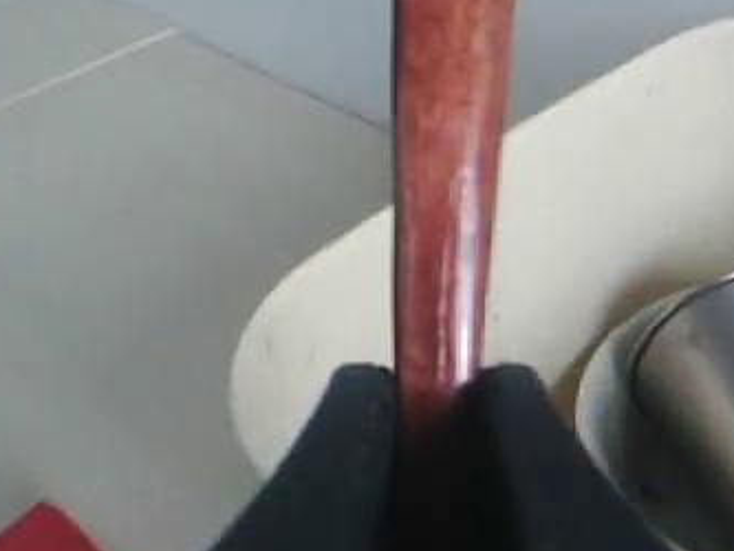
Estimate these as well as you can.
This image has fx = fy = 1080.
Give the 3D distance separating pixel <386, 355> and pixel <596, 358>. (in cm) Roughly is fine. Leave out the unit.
9
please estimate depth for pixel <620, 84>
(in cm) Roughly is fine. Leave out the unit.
34
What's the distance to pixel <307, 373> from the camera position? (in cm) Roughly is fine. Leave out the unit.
28
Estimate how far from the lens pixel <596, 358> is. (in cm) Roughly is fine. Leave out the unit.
37
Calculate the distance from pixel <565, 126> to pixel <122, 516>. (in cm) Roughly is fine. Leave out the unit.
22
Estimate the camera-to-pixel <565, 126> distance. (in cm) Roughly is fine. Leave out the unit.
33
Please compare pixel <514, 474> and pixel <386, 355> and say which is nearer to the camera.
pixel <514, 474>
